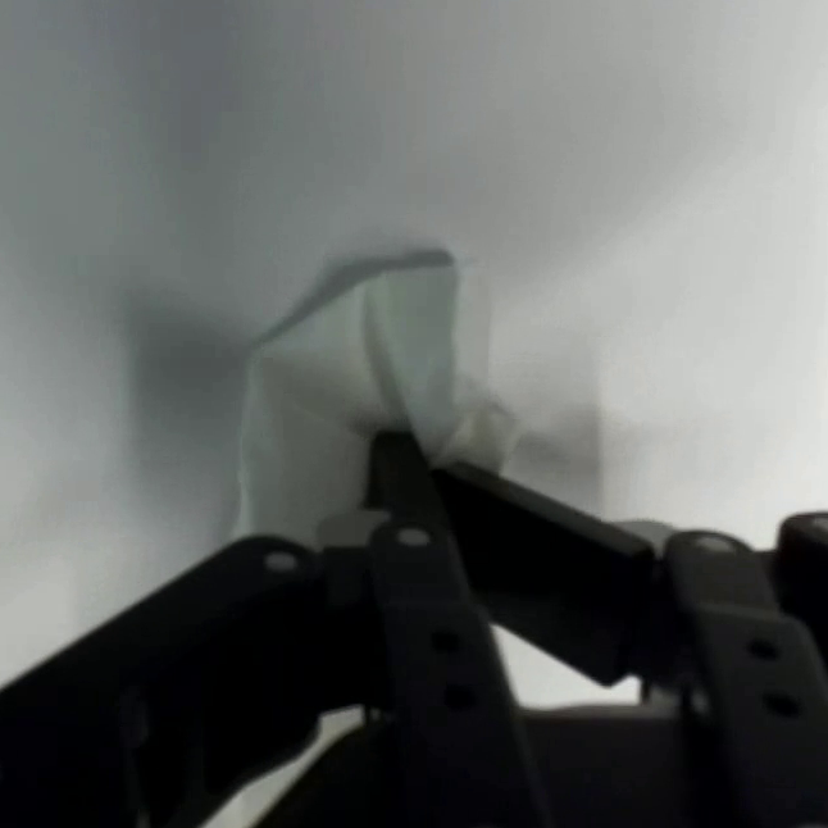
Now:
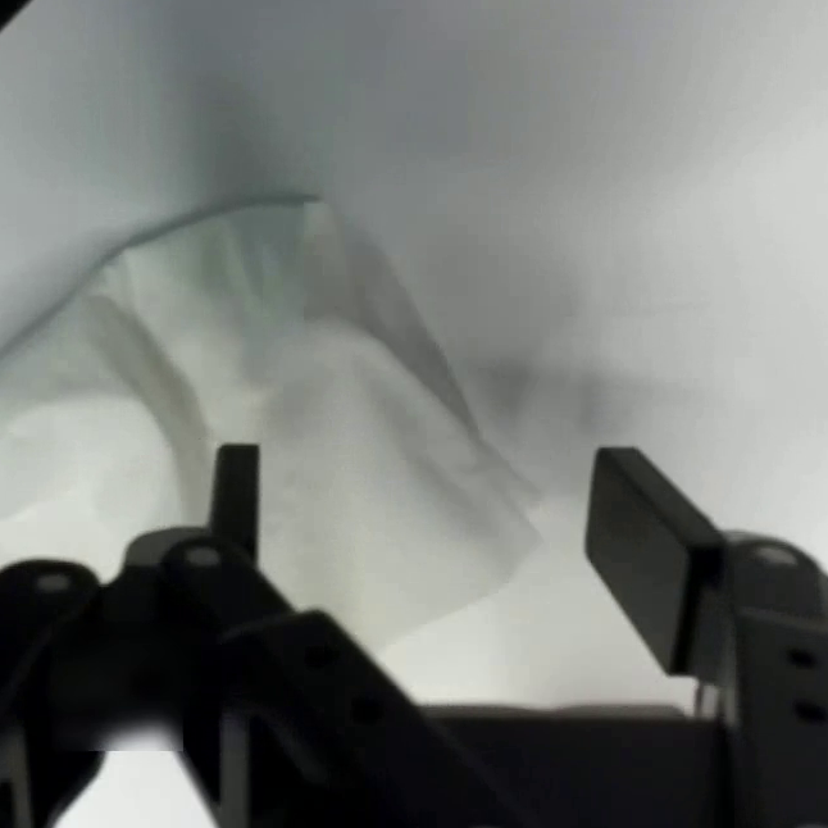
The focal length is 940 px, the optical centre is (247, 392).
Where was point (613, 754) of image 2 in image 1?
on the gripper
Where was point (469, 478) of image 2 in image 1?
hidden
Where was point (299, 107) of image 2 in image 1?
[159, 226]
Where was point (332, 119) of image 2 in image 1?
[192, 248]
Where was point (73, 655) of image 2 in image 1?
on the gripper
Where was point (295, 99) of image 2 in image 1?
[157, 217]
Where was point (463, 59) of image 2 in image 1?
[336, 222]
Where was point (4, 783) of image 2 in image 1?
on the gripper
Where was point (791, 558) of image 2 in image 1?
on the gripper
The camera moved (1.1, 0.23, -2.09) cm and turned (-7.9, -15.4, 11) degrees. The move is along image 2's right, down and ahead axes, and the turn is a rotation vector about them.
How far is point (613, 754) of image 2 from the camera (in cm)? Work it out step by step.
Match in image 1: it moves with the camera, so can't triangulate
Estimated depth ≈ 9.0 cm
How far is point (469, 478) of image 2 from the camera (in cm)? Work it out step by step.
Match in image 1: hidden, so can't triangulate
Estimated depth ≈ 20.2 cm
